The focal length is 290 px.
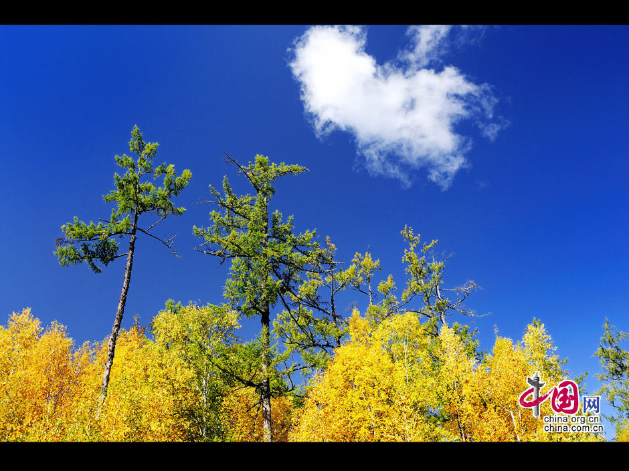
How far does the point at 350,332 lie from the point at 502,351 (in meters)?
11.3

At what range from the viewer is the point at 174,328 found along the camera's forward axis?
21.2 meters

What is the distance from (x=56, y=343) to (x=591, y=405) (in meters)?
36.8

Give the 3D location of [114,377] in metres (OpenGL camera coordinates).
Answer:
(-14.87, -10.53, -21.81)

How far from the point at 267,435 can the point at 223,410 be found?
19.9 ft

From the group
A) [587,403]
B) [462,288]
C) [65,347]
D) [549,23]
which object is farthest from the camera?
[65,347]

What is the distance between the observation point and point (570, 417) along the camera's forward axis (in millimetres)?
9883

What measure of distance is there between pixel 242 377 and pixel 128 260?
27.1 feet

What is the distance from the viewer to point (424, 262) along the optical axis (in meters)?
23.4

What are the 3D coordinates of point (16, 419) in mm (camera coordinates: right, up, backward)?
(-13995, -8639, -13797)

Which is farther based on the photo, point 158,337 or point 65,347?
point 65,347

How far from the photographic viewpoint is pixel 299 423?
669 inches

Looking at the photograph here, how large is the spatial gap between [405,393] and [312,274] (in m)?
8.05

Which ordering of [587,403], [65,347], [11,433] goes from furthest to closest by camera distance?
[65,347]
[11,433]
[587,403]

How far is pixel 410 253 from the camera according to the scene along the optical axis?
23750mm

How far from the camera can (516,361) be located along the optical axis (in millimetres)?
17453

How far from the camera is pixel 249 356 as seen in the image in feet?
45.3

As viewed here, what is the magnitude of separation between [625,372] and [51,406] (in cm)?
3275

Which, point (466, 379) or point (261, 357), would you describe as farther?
point (466, 379)

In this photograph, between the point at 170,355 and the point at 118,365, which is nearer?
the point at 170,355

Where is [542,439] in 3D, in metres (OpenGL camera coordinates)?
(10.50, -9.40, -13.54)

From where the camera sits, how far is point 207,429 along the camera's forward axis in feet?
49.1

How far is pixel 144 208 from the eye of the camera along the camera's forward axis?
1599 cm
